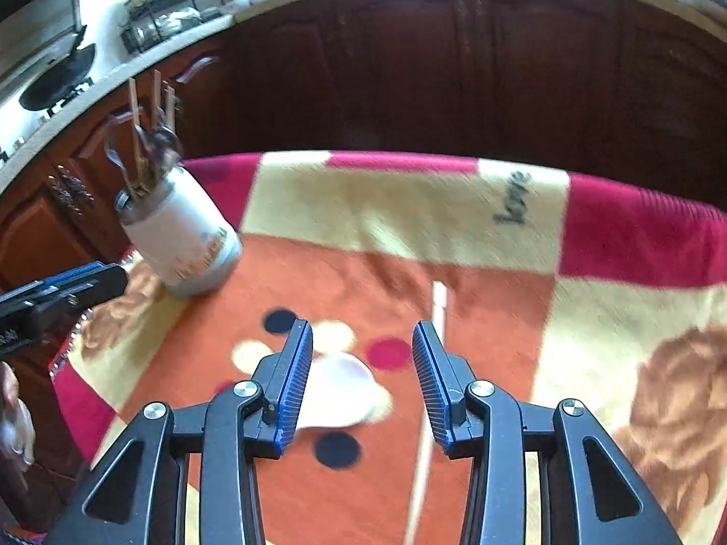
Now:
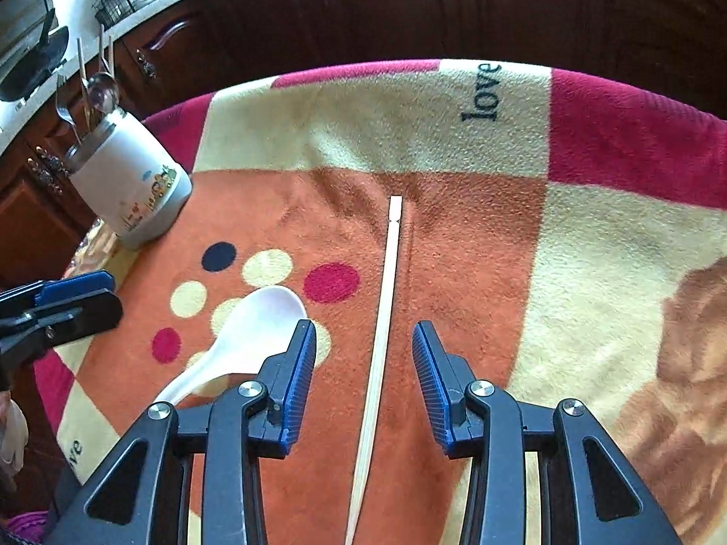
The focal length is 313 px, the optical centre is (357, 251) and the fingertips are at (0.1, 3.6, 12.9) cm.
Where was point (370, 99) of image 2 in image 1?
[419, 194]
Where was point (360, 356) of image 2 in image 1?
[415, 413]
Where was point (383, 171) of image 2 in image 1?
[429, 261]
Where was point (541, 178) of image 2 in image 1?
[553, 273]
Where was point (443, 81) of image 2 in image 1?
[481, 185]
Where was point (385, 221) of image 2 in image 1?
[430, 304]
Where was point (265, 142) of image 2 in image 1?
[318, 218]
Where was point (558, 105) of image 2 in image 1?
[572, 212]
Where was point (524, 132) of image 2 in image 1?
[543, 234]
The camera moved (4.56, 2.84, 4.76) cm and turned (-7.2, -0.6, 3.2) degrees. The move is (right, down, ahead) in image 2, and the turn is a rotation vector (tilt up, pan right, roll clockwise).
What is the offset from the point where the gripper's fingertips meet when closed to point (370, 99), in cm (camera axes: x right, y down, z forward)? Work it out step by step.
Same point in image 1: (419, 194)
Lens distortion: small
Without the rotation = (419, 194) rotated by (7.2, 0.6, -3.2) degrees = (420, 148)
Disparity in x = 420 - 370 = 50 px
Pixels from centre = 420 - 357 = 63 px
Depth = (focal length * move right - pixels from centre * move ahead) / disparity = (313 * 4.56 - 63 * 4.76) / 50 = (1427.28 - 299.88) / 50 = 1127.4 / 50 = 22.5 cm
Right of the camera ~ 1.0 cm
Down from the camera ~ -11.9 cm
From the fingertips = (right, down, depth) - fingertips = (1.0, -11.9, 22.5) - (0.1, 3.6, 12.9) = (0.9, -15.5, 9.6) cm
Between the fingers? no
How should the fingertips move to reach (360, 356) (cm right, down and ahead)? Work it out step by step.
Same point in image 1: (415, 413)
Lens distortion: too large to triangulate
Estimated depth ~ 15.8 cm
Right of the camera ~ 0.1 cm
Down from the camera ~ 5.5 cm
From the fingertips = (right, down, depth) - fingertips = (0.1, 5.5, 15.8) - (0.1, 3.6, 12.9) = (0.0, 1.9, 2.9) cm
Between the fingers? no
